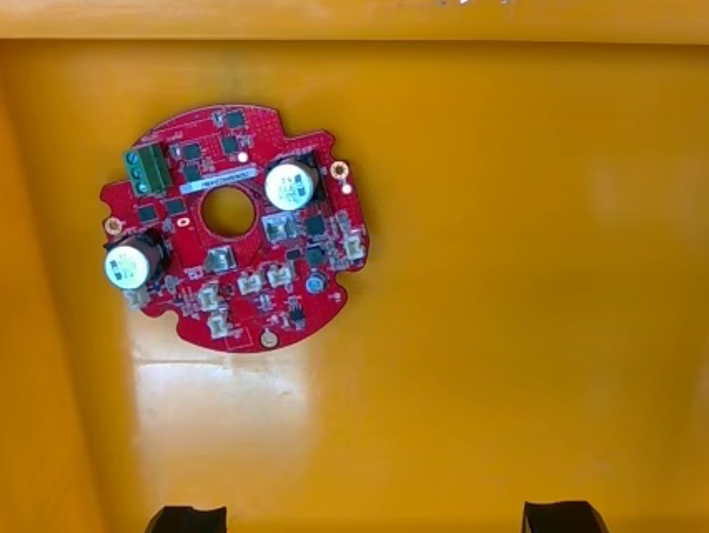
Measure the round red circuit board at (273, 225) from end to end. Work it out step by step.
Physical span ≈ 9.2 cm
Edges: (107, 240), (363, 218)
Span in pixels = sqrt((363 - 107)^2 + (240 - 218)^2) = 257 px
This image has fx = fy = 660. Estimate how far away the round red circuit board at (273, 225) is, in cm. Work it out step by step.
Depth = focal length * physical span / span in pixels = 660 * 9.2 / 257 = 23.6 cm
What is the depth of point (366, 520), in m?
0.30
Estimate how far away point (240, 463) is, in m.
0.29
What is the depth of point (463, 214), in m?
0.24
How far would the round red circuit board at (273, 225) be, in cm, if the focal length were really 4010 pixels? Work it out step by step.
Depth = focal length * physical span / span in pixels = 4010 * 9.2 / 257 = 143.5 cm
